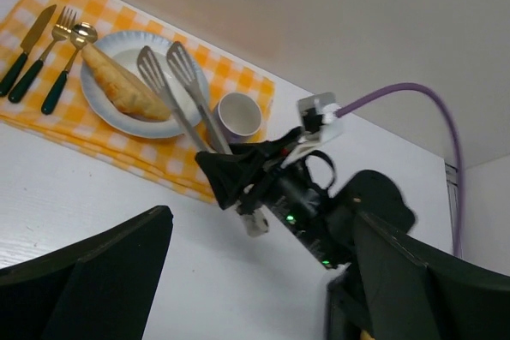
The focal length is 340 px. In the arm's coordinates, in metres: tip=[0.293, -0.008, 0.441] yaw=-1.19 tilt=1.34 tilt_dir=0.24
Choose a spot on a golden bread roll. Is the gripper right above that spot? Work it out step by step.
Golden bread roll: pixel (129, 94)
Where the gripper would land: (126, 290)
Error right in the image ≈ -0.056 m
Error up in the image ≈ 0.272 m
Image right, in the arm's axes = (cos(yaw), sin(yaw)) = (cos(-1.19), sin(-1.19)) = (0.372, -0.928)
Image up, in the arm's axes = (-sin(yaw), cos(yaw)) = (0.928, 0.372)
Move = error right × image right + error up × image up = -0.056 × (0.372, -0.928) + 0.272 × (0.928, 0.372) = (0.232, 0.153) m
Target = tip + move = (0.293, -0.008) + (0.232, 0.153) = (0.525, 0.145) m
Length of the move = √(0.232² + 0.153²) = 0.278 m
Lined up (within 0.02 m)? 0.278 ≥ 0.02, so no
